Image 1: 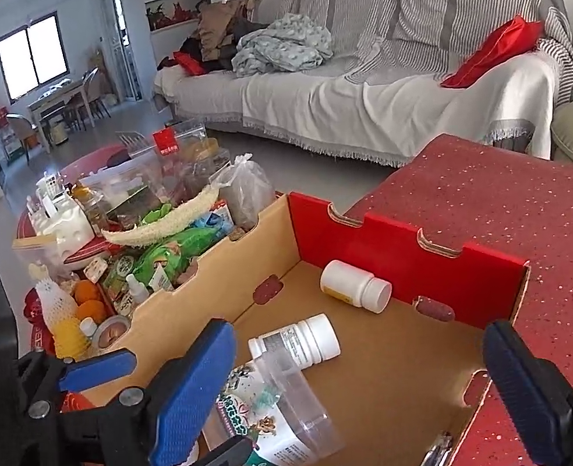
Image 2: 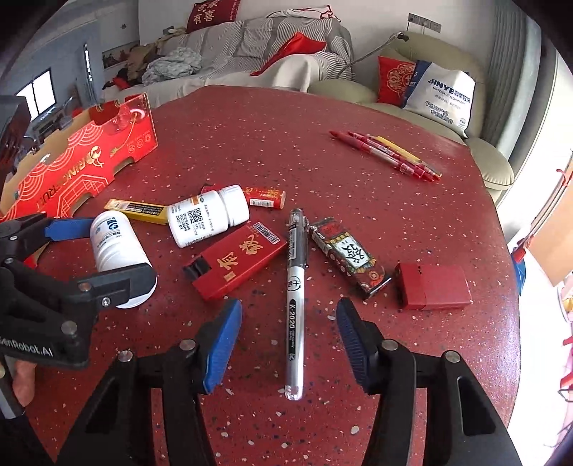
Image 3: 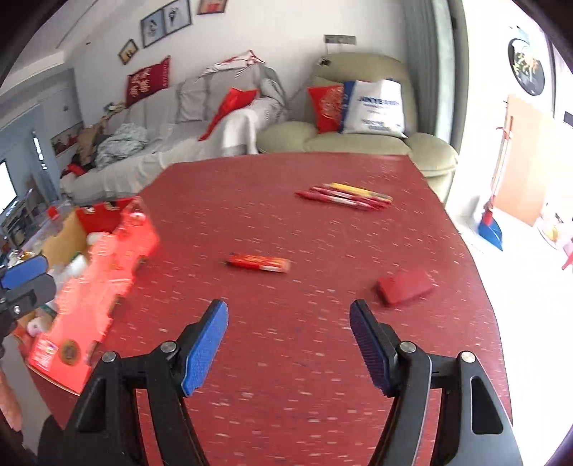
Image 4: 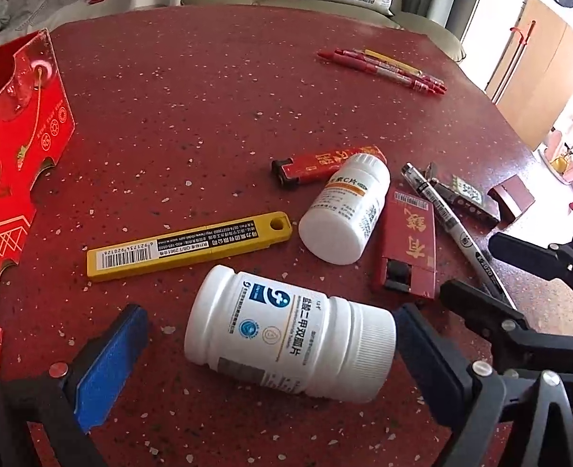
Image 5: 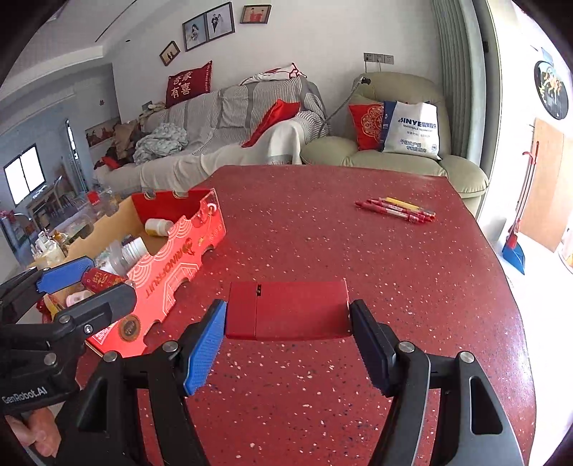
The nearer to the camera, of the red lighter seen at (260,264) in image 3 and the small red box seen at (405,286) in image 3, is the small red box.
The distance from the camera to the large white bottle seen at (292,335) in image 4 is 8.9 cm.
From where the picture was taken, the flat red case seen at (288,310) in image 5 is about 11.1 cm away.
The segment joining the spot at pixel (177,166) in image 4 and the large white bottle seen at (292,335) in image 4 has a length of 12.8 cm.
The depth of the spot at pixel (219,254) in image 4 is 13.5 cm.
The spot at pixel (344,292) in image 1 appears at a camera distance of 32.7 cm.
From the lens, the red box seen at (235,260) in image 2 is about 14.0 cm away.
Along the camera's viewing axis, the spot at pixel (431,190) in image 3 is 37.9 cm out.
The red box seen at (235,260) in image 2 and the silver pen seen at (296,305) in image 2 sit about 4.9 cm from each other.
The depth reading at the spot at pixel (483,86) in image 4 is 132.5 cm.
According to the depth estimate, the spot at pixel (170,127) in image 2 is 31.3 cm from the camera.
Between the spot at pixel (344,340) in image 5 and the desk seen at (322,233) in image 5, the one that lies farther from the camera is the desk seen at (322,233) in image 5.
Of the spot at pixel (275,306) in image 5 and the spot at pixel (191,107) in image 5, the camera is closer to the spot at pixel (275,306) in image 5.
